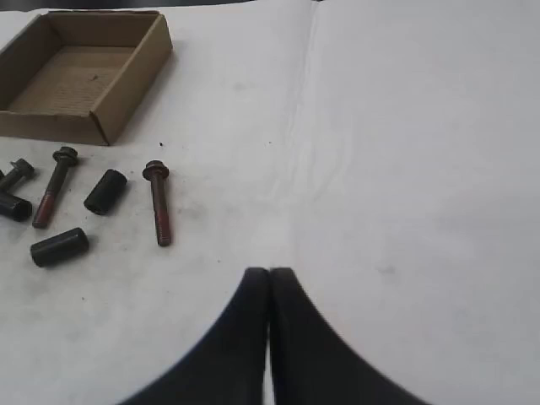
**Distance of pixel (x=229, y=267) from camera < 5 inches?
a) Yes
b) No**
b

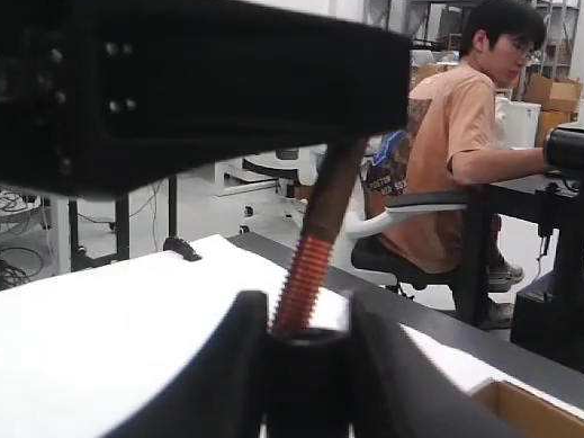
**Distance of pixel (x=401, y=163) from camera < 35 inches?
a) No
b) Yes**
a

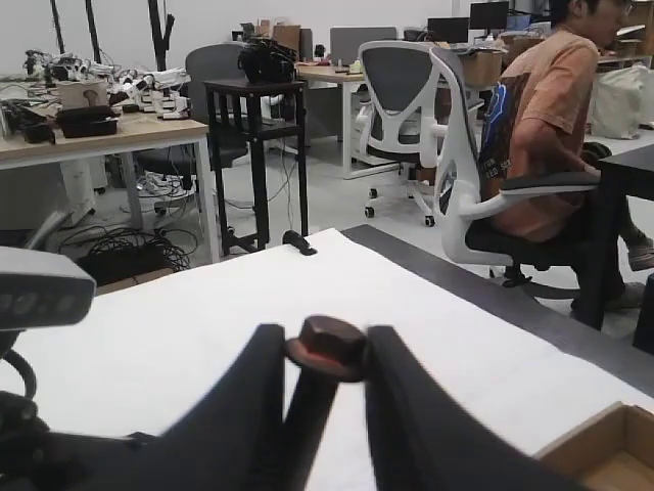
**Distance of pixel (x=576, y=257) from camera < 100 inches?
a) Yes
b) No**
a

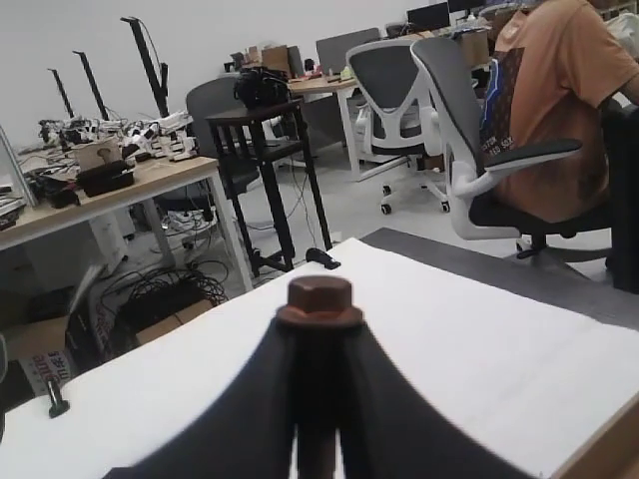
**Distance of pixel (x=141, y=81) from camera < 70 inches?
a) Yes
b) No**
b

